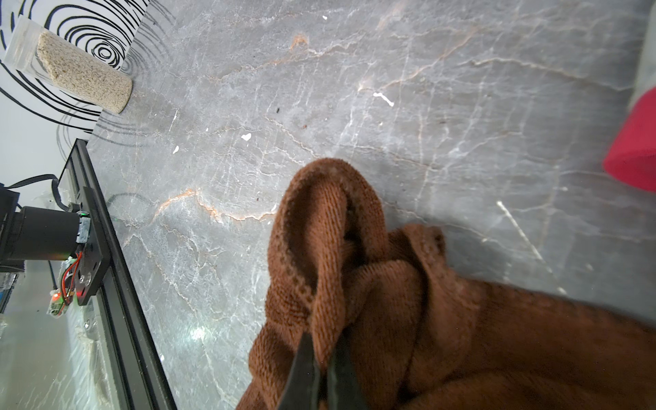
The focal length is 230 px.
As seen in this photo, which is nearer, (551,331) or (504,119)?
(551,331)

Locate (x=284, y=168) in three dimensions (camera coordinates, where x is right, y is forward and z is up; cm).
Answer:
(-2.7, 16.4, 2.3)

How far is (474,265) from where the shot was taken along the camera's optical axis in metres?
0.095

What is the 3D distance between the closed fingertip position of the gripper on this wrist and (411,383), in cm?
3.6

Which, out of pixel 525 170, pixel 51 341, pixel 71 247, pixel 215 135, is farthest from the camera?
pixel 51 341

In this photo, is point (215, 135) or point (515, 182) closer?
point (515, 182)

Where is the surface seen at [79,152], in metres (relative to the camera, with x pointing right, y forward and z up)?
(-0.509, 0.479, 0.100)

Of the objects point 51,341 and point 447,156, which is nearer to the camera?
point 447,156

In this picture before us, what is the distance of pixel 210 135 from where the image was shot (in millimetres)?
226

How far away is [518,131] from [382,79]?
74mm

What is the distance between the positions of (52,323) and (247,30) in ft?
1.556

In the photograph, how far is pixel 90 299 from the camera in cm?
28.0

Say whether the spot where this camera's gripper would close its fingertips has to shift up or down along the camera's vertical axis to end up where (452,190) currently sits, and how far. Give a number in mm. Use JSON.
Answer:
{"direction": "up", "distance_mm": 57}

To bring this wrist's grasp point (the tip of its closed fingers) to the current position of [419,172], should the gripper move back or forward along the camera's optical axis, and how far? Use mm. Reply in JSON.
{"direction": "forward", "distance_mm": 20}

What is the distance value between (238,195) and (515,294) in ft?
0.573

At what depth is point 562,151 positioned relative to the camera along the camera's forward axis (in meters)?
0.088

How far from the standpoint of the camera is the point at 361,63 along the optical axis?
0.484 feet

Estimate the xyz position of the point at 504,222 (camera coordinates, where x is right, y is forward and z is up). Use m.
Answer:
(0.074, 0.093, -0.007)

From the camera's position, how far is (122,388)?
20.9 centimetres

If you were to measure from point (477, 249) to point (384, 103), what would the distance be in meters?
0.086

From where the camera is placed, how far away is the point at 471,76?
4.39 inches

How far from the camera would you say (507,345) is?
0.265 ft

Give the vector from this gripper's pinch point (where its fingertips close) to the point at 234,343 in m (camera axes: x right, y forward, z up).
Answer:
(-0.059, 0.059, -0.037)

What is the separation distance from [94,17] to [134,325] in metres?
0.579

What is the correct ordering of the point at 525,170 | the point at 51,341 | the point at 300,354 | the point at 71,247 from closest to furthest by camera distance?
1. the point at 300,354
2. the point at 525,170
3. the point at 71,247
4. the point at 51,341

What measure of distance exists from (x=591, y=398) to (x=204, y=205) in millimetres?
238

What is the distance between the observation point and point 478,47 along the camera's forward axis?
0.113 m
